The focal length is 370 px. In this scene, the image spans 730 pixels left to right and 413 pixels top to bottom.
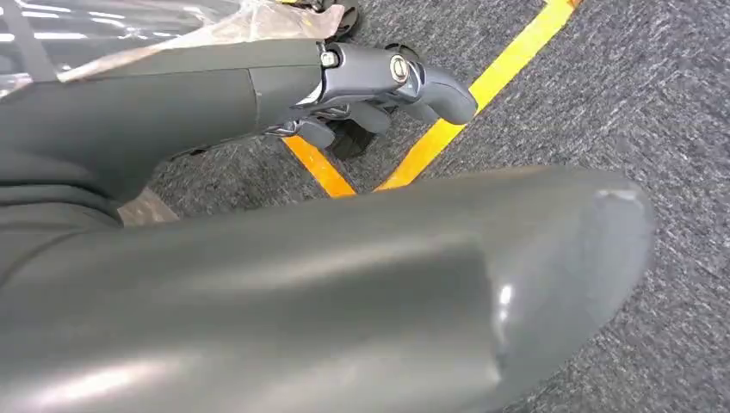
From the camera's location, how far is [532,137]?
1.915 ft

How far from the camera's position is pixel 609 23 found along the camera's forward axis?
544 mm

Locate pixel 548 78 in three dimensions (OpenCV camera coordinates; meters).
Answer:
(0.277, -0.204, 0.573)

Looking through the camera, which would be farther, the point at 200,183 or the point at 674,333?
the point at 200,183

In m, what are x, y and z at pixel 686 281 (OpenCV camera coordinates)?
(0.448, 0.104, 0.518)

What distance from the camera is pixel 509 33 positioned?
23.37 inches

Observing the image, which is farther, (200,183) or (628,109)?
(200,183)

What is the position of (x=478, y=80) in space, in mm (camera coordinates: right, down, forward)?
(178, -214, 612)

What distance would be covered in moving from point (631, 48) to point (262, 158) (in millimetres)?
658

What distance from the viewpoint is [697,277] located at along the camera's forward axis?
0.514m

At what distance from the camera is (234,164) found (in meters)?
0.778

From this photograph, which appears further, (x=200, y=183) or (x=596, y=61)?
(x=200, y=183)

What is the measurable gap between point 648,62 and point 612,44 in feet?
0.184

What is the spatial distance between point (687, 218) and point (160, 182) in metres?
0.995

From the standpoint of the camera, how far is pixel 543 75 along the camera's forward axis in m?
0.576

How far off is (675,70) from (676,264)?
0.911ft

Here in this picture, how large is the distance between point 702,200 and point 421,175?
0.404 meters

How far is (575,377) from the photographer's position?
0.568m

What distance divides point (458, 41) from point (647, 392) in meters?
0.619

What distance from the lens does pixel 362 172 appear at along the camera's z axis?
686 mm

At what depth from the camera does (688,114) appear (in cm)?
51.4
